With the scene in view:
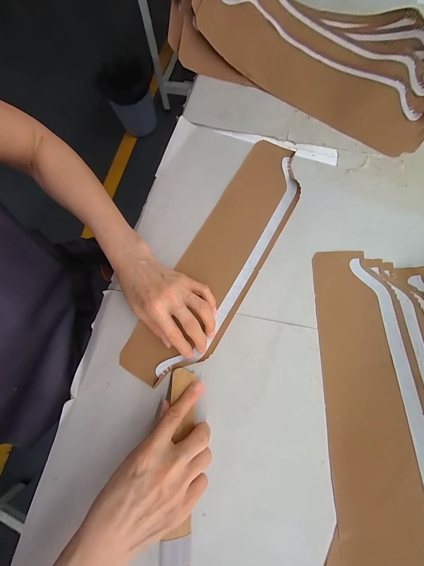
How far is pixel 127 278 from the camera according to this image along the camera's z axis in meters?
0.261

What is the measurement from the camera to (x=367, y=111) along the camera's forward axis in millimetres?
364

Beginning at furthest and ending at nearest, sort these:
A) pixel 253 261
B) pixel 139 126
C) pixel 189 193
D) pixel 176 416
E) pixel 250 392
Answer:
pixel 139 126 > pixel 189 193 > pixel 253 261 > pixel 250 392 > pixel 176 416

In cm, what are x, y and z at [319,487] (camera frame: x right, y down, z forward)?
(12.6, 23.9, 24.7)

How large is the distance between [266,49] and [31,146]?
18.08 inches

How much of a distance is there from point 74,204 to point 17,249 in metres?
0.087

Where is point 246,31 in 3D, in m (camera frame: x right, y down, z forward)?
(0.064, -0.468, 0.394)

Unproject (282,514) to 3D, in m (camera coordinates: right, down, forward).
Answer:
(0.080, 0.264, 0.242)

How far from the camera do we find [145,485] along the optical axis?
19.0 cm

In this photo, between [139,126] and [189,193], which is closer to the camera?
[189,193]

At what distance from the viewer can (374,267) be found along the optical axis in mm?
304

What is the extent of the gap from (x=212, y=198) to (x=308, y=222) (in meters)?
0.153

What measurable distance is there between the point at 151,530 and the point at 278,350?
213 millimetres

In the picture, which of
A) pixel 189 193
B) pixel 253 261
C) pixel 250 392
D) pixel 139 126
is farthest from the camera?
pixel 139 126

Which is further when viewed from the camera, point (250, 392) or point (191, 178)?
point (191, 178)

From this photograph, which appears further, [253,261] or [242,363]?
[253,261]

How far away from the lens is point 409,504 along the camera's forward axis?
219mm

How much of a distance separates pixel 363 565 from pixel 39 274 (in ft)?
1.558

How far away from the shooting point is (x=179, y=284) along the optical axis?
0.854 ft

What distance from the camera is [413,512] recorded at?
0.708ft

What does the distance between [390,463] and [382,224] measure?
30.8 cm

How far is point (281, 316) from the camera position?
0.292 meters

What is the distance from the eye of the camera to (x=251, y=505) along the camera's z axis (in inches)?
9.65
